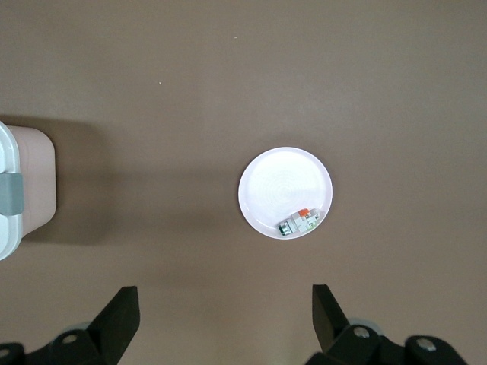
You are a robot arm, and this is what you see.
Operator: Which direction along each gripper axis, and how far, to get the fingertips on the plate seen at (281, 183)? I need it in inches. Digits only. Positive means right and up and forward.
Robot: +3.5, +0.4, +16.8
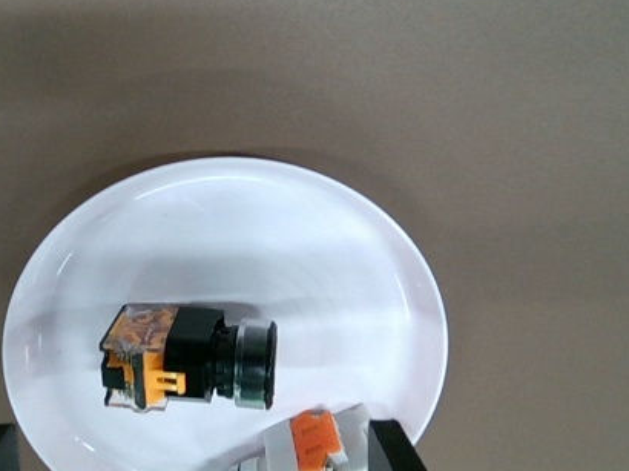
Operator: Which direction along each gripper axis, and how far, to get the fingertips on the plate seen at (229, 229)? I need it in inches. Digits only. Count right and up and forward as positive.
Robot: +0.4, +1.8, +3.2
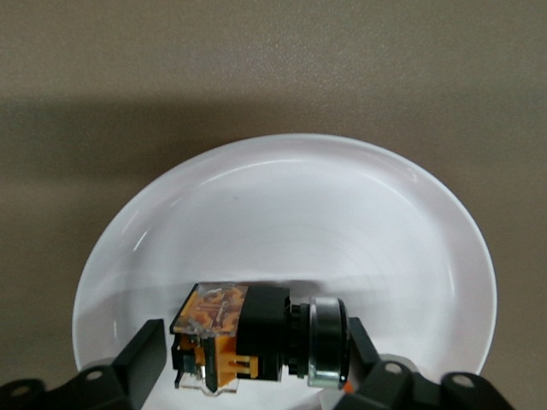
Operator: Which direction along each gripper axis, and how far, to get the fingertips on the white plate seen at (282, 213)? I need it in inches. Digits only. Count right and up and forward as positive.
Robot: +0.5, +2.3, -0.6
